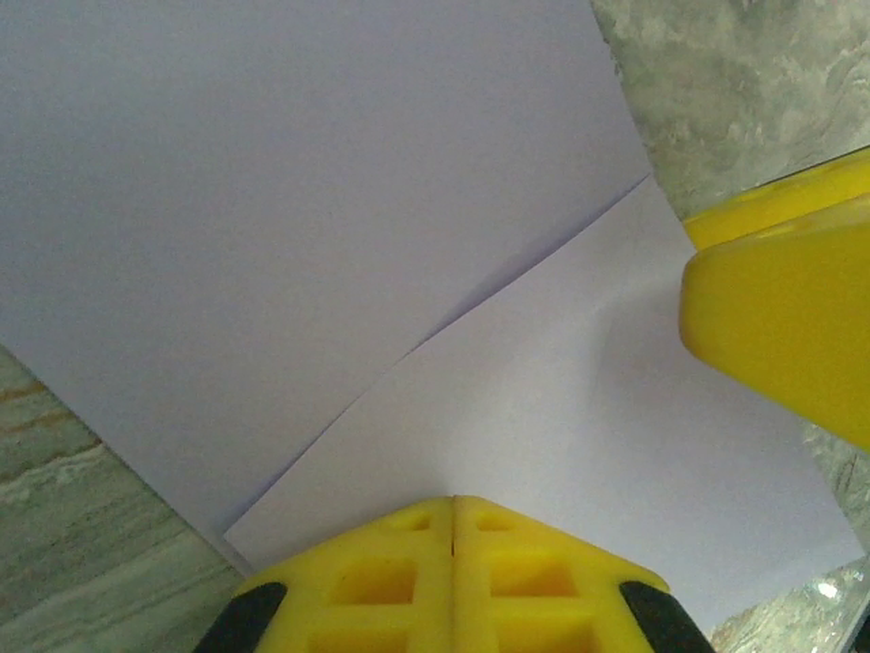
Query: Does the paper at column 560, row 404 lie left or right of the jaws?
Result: right
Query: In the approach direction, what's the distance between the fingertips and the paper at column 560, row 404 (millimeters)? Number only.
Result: 19
